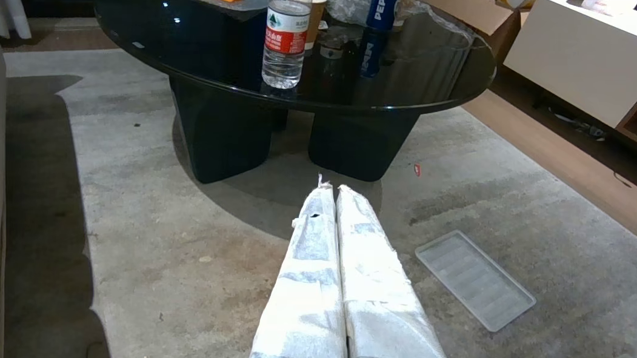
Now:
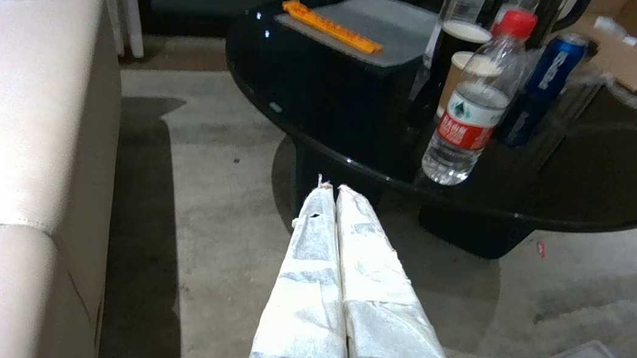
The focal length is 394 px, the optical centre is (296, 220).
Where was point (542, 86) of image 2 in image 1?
[377, 18]
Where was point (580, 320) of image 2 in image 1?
[446, 218]
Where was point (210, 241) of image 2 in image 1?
[115, 194]
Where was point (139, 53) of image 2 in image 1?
[25, 34]
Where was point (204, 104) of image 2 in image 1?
[101, 78]
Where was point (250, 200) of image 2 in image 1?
[152, 156]
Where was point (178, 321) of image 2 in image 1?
[89, 261]
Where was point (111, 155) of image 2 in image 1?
out of view
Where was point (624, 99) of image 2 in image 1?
[445, 25]
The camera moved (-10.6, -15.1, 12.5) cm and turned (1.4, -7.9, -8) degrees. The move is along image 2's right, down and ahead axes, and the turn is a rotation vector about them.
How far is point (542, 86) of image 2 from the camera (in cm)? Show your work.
Match in image 1: (377, 18)
Lens distortion: small
Without the rotation = (377, 18) rotated by (-1.4, 7.9, 8) degrees = (462, 39)
Shift in x = 462 - 542 = -80 px
Pixels from centre = 462 - 296 = 166 px
Depth = (focal length * move right - pixels from centre * move ahead) / shift = (394 * (-10.6) - 166 * 12.5) / (-80) = (-4176.4 - 2075) / (-80) = -6251.4 / (-80) = 78.1 cm
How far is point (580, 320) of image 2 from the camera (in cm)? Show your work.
Match in image 1: (446, 218)
Lens distortion: small
Without the rotation = (446, 218) rotated by (-1.4, 7.9, 8) degrees = (510, 254)
Shift in x = 510 - 580 = -70 px
Pixels from centre = 510 - 296 = 214 px
Depth = (focal length * move right - pixels from centre * move ahead) / shift = (394 * (-10.6) - 214 * 12.5) / (-70) = (-4176.4 - 2675) / (-70) = -6851.4 / (-70) = 97.9 cm
